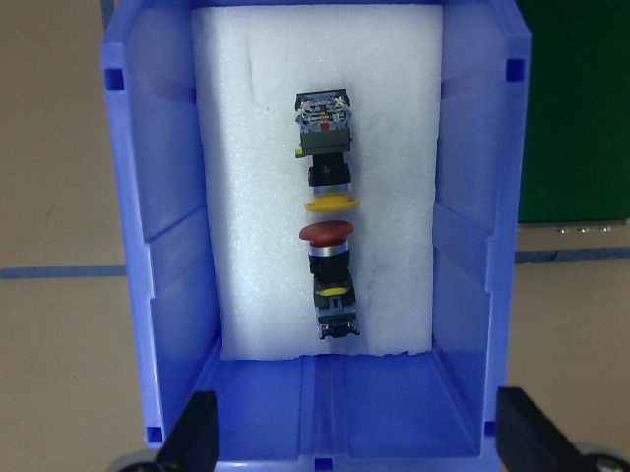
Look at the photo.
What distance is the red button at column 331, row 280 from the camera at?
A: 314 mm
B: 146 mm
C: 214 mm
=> A
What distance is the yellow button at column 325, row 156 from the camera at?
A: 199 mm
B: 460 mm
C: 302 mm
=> C
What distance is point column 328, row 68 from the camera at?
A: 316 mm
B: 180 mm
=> A
